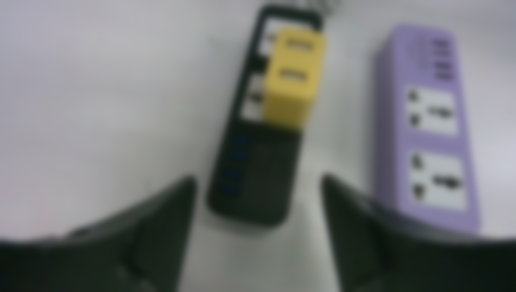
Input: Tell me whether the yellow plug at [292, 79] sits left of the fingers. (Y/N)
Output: N.
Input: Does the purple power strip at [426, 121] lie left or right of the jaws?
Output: Right.
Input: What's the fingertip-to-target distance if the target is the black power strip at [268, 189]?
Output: 9 millimeters.
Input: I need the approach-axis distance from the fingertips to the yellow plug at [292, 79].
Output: 22 millimeters.
